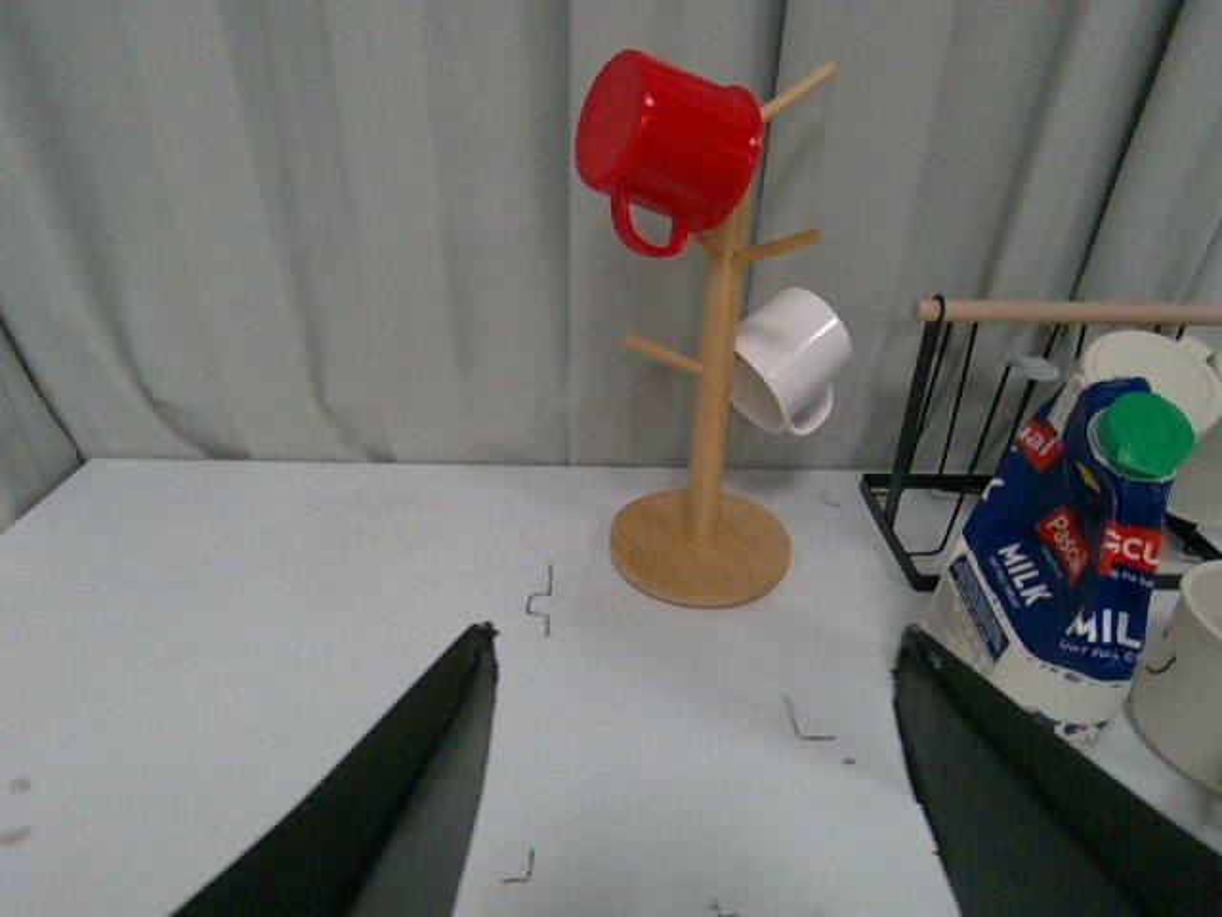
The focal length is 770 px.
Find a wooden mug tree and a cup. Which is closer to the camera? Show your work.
Wooden mug tree: pixel (697, 545), depth ≈ 52.1 cm
Cup: pixel (791, 344), depth ≈ 45.8 cm
Comparison: 45.8 < 52.1
Closer: cup
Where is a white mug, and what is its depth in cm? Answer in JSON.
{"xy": [1177, 682], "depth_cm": 37.7}
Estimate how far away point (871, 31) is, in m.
0.43
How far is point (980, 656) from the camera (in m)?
0.33
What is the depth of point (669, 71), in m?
0.35
